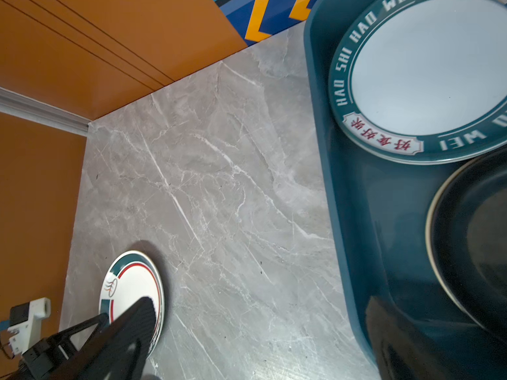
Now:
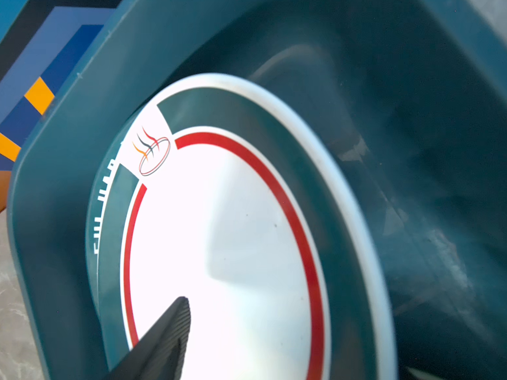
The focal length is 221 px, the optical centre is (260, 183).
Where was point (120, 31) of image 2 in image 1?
out of view
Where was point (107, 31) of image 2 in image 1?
out of view
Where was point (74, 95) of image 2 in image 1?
out of view
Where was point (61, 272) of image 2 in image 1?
[318, 68]
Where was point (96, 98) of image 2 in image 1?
out of view
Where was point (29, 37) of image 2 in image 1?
out of view
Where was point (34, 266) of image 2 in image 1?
[313, 53]
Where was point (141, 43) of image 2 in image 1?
out of view
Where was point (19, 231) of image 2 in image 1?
[311, 30]
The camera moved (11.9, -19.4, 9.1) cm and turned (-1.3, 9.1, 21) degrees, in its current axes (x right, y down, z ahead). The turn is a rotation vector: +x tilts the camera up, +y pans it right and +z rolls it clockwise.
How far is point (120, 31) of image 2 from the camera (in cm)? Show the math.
Same point in image 1: out of view, so can't triangulate
Depth by eye ≈ 10.8 cm
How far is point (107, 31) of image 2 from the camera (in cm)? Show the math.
Same point in image 1: out of view, so can't triangulate
Depth by eye ≈ 10.7 cm
